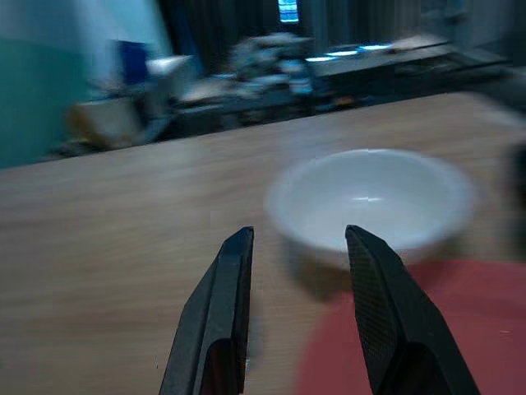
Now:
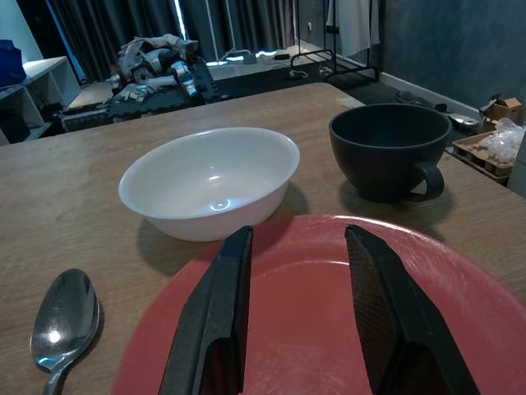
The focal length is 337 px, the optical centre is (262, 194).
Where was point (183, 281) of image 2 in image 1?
[337, 315]
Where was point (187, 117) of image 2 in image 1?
[316, 126]
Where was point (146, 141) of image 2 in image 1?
[278, 151]
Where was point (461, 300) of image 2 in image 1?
out of view
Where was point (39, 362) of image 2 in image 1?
hidden
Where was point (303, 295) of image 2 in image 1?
[473, 356]
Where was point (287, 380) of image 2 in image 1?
out of view
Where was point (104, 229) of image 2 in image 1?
hidden
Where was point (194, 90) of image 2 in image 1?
[310, 90]
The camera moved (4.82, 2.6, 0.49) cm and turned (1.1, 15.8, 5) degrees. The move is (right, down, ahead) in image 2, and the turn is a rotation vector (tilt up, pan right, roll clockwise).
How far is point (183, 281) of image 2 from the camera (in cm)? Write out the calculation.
Same point in image 1: (337, 315)
Lens distortion: small
Without the rotation = (337, 315) rotated by (-1.1, -15.8, -5) degrees = (253, 316)
Disparity in x = 253 − 183 = 70 px
Pixels from centre = 253 − 262 = -9 px
Depth = (focal length × move right − pixels from centre × move ahead) ÷ disparity = (337 × 4.82 − (-9) × 0.49) ÷ 70 = (1624.34 − (-4.41)) ÷ 70 = 1628.75 ÷ 70 = 23.3 cm
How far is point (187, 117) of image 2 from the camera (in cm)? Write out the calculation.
Same point in image 1: (316, 126)
Lens distortion: small
Without the rotation = (316, 126) rotated by (-1.1, -15.8, -5) degrees = (217, 133)
Disparity in x = 217 − 187 = 30 px
Pixels from centre = 217 − 262 = -45 px
Depth = (focal length × move right − pixels from centre × move ahead) ÷ disparity = (337 × 4.82 − (-45) × 0.49) ÷ 30 = (1624.34 − (-22.05)) ÷ 30 = 1646.39 ÷ 30 = 54.9 cm
